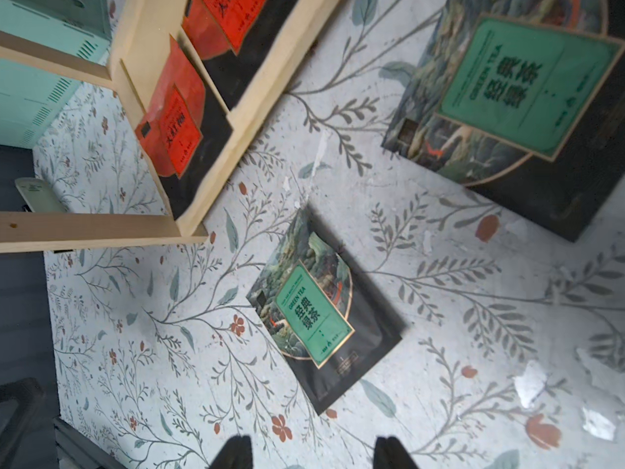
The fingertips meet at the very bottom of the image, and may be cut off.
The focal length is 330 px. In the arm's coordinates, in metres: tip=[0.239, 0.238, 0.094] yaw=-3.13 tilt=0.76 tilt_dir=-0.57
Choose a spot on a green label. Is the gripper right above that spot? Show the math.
Green label: pixel (318, 323)
Spot straight below the gripper: (425, 367)
Error right in the image ~ -0.061 m
Error up in the image ~ 0.012 m
Image right, in the arm's axes = (cos(yaw), sin(yaw)) = (cos(-3.13), sin(-3.13)) = (-1.000, -0.012)
Image up, in the arm's axes = (-sin(yaw), cos(yaw)) = (0.012, -1.000)
Move = error right * image right + error up * image up = -0.061 * (-1.000, -0.012) + 0.012 * (0.012, -1.000) = (0.061, -0.011) m
Target = tip + move = (0.239, 0.238) + (0.061, -0.011) = (0.300, 0.227) m
Length of the move = sqrt(0.061**2 + (-0.011)**2) = 0.062 m
Lined up (within 0.02 m)? 0.062 >= 0.02, so no
